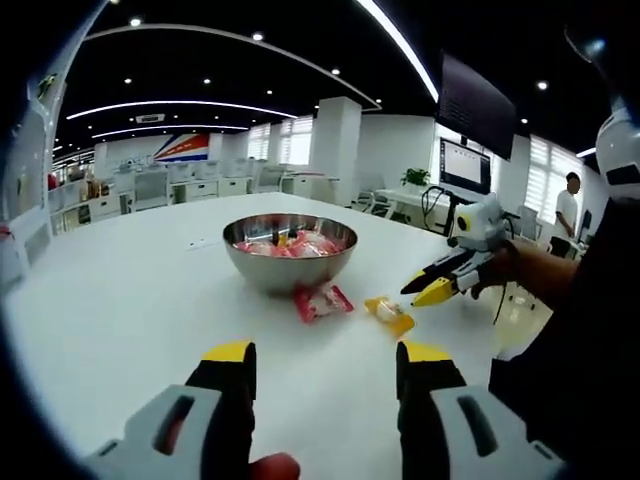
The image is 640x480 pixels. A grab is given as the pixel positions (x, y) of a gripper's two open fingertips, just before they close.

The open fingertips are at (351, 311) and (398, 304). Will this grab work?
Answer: No

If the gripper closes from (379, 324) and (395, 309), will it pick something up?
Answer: Yes

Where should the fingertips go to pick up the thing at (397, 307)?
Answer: [[368, 325], [391, 297]]

